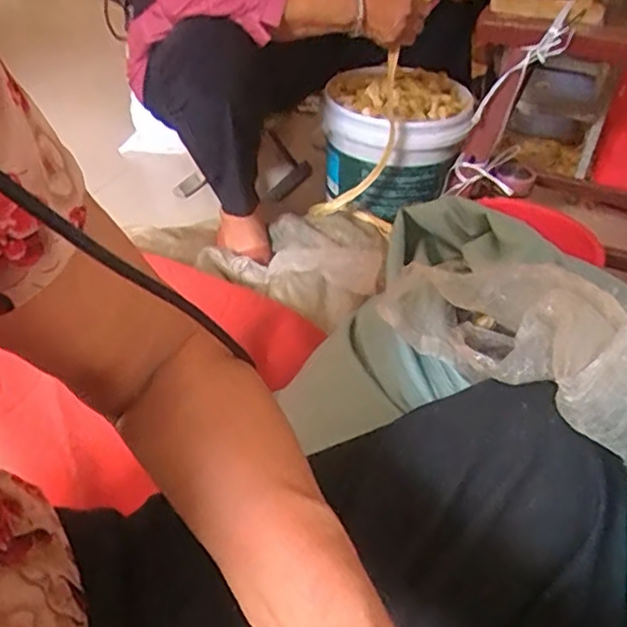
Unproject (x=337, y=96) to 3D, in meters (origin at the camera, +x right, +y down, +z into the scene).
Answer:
(0.042, -0.387, 1.154)

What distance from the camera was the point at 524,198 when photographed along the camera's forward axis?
3.776 feet

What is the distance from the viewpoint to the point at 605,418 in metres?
0.36

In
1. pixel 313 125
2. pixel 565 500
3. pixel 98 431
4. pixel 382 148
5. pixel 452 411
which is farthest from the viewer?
pixel 313 125

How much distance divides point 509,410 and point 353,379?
0.58 meters

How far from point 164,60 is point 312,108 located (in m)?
0.84

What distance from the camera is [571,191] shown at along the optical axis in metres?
1.30

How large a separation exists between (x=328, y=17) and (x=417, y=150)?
289mm

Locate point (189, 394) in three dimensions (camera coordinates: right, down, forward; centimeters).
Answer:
(-6.3, 4.1, 33.0)

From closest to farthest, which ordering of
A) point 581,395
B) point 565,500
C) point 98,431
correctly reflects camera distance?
1. point 581,395
2. point 565,500
3. point 98,431

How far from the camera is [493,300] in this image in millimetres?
399

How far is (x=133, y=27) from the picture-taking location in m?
1.10

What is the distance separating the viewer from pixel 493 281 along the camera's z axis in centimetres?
39.4

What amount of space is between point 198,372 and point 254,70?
663 mm

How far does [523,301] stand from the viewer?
1.284 ft

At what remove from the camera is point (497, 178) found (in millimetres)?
1072

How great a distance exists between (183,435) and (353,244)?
2.484 feet

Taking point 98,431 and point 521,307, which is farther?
point 98,431

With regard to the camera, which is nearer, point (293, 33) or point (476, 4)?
point (293, 33)

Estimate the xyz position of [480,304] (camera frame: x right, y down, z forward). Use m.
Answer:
(0.106, -0.006, 0.412)

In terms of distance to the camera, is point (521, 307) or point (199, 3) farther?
point (199, 3)

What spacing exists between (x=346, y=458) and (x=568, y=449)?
0.14 metres

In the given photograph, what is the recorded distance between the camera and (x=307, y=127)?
67.18 inches
